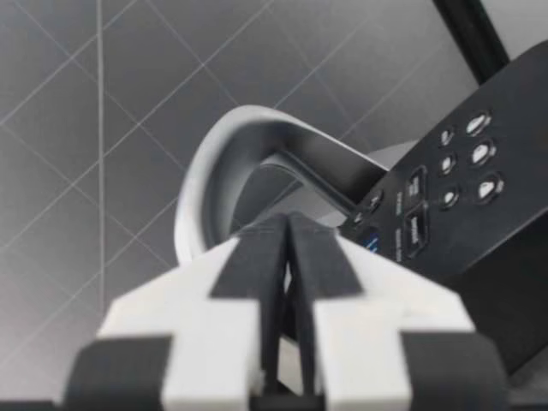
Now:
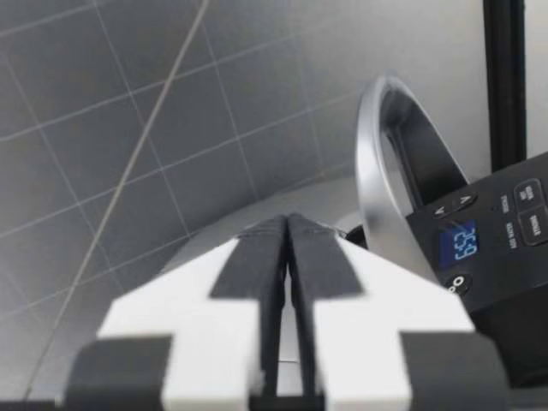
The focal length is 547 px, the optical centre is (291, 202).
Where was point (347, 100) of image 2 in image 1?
[294, 97]
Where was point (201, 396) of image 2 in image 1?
on the gripper
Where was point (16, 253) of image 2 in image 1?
[42, 355]
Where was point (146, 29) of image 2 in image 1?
[61, 123]
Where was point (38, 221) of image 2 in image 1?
[48, 322]
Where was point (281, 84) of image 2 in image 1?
[216, 112]
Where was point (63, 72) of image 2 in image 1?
[5, 193]
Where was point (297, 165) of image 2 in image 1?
[271, 177]
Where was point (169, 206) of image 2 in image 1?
[160, 265]
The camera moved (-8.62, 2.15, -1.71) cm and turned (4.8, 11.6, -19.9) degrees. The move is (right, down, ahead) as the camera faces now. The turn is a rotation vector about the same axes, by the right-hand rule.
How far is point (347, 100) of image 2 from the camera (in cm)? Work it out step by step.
Same point in image 1: (294, 97)
Lens distortion: small
Corrected for the turn = (294, 97) rotated by (-4.8, -11.6, 19.9) degrees = (213, 130)
Disparity in x = 213 − 347 = -134 px
Pixels from centre = 213 − 291 = -78 px
Depth = (focal length × move right − pixels from centre × move ahead) ÷ disparity = (547 × (-8.62) − (-78) × (-1.71)) ÷ (-134) = (-4715.14 − 133.38) ÷ (-134) = -4848.52 ÷ (-134) = 36.2 cm
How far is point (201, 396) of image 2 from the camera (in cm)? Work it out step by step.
Same point in image 1: it moves with the camera, so can't triangulate
Depth ≈ 5.2 cm
